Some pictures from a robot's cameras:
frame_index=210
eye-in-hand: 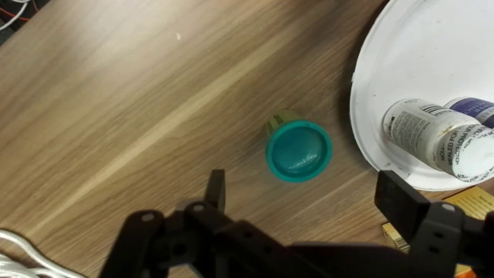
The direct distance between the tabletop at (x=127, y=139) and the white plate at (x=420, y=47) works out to 27 centimeters.
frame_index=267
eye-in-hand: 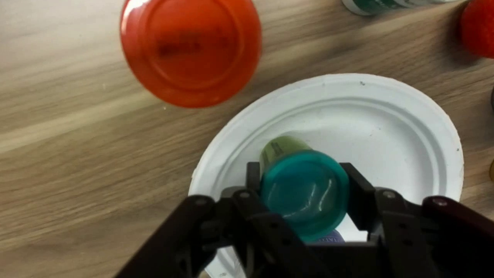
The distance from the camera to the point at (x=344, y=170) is 15 centimeters.
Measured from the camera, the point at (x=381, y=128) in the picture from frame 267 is 22 centimeters away.
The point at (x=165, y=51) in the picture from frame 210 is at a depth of 23 centimeters.
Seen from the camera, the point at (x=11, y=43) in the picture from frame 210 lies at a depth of 22 centimeters.
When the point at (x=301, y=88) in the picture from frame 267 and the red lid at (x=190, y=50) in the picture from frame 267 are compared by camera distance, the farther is the point at (x=301, y=88) in the picture from frame 267.
